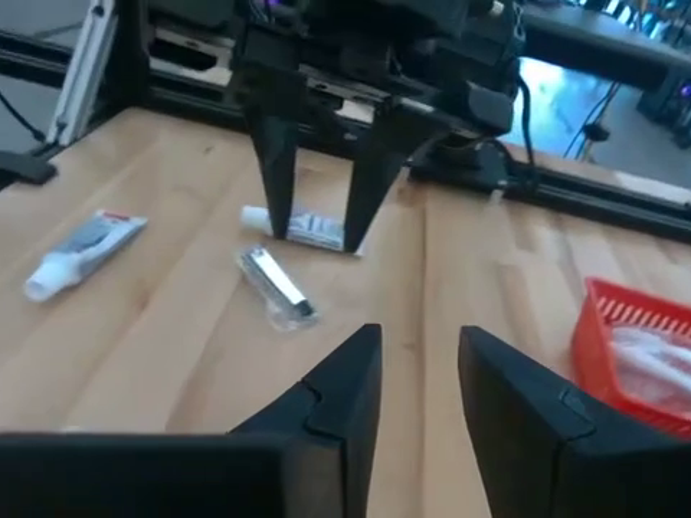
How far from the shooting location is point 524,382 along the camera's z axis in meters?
0.073

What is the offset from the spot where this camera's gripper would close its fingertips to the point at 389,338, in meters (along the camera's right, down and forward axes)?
(0.011, 0.035, 0.213)

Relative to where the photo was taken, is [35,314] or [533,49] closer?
[35,314]

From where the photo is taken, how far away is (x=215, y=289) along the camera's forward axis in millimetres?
329

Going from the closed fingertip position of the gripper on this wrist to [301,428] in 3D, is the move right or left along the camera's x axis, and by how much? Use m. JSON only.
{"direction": "left", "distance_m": 0.025}

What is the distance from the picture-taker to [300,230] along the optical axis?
0.377 metres

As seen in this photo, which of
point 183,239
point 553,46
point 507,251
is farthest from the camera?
point 553,46

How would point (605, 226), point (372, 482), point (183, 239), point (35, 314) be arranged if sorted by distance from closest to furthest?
1. point (372, 482)
2. point (35, 314)
3. point (183, 239)
4. point (605, 226)

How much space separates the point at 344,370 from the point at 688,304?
0.481 metres

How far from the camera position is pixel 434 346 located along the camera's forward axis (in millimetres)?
323

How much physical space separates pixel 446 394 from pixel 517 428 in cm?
23.2

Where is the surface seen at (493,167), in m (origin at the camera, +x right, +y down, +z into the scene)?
(0.168, -0.104, 0.521)

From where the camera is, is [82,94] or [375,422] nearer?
[375,422]

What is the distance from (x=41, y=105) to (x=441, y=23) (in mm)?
460

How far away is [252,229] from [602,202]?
0.400m

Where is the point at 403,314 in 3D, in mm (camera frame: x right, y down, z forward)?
(43, 41, 343)

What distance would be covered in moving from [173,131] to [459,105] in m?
0.357

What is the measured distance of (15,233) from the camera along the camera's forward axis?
1.104 feet

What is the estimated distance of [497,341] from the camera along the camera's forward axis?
0.094 m

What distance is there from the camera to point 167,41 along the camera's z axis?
8.77 inches

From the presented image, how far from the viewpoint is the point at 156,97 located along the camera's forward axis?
1.700ft

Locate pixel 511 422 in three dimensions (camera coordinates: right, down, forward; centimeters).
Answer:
(2.7, 2.6, 7.3)

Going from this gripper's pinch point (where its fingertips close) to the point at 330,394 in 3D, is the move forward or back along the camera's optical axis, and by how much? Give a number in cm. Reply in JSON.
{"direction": "back", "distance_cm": 3.7}

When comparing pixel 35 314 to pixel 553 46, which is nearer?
pixel 35 314

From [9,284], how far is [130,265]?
6.6cm

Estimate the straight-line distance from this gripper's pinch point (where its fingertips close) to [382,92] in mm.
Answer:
153

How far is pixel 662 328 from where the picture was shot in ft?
1.056
